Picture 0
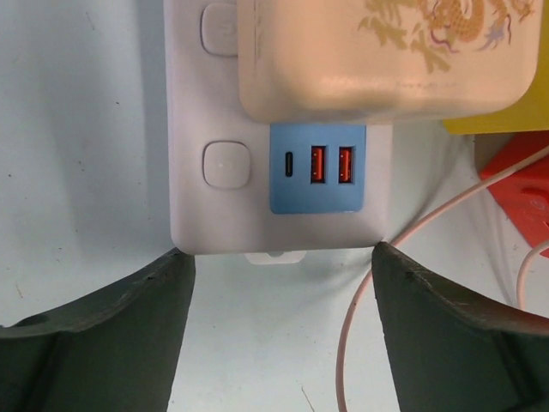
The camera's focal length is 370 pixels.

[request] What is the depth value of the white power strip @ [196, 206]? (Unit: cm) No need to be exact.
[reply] 12 centimetres, roughly.
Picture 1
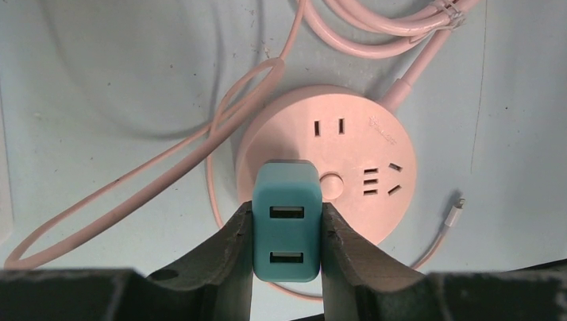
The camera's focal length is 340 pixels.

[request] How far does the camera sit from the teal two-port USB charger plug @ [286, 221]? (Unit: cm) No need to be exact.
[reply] Maybe 12 centimetres.
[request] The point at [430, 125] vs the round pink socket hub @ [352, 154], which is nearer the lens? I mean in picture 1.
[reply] The round pink socket hub @ [352, 154] is nearer.
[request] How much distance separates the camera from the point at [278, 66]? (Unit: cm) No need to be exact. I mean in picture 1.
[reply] 19 centimetres.
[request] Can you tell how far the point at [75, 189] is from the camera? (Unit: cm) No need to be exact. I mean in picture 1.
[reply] It's 20 centimetres away.
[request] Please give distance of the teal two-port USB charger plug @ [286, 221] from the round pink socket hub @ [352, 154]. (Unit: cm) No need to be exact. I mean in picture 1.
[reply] approx 7 centimetres
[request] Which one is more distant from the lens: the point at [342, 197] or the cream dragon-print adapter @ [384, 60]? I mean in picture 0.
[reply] I think the point at [342, 197].
